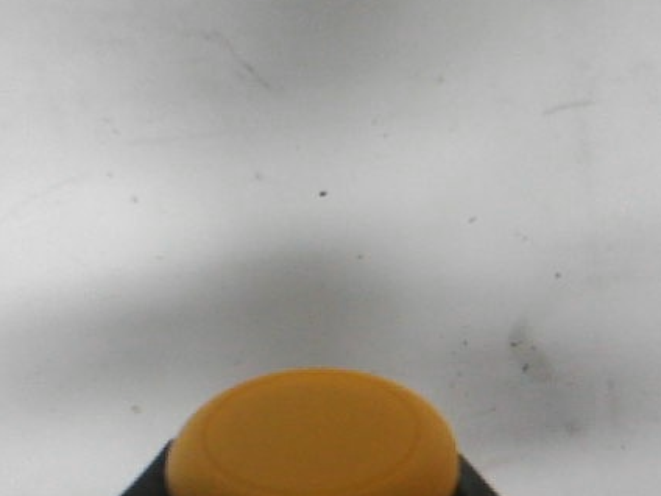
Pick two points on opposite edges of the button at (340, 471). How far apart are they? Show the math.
Physical span ~ 3.8 cm
Edge pixels: (167, 471), (457, 471)
Span in the image = 457 - 167 = 290 px
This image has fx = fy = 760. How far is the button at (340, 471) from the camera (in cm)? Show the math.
Distance from the camera = focal length * physical span / span in the image = 760 * 3.8 / 290 = 10.0 cm
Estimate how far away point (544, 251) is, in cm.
16.3
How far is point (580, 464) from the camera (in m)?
0.179
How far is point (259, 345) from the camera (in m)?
0.168
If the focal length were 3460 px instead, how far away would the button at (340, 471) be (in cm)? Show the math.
Distance from the camera = focal length * physical span / span in the image = 3460 * 3.8 / 290 = 45.3 cm
